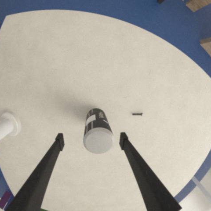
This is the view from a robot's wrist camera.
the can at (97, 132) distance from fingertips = 2.3 cm.
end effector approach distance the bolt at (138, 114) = 14.6 cm.
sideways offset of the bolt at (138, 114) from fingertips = Right: 13.6 cm.
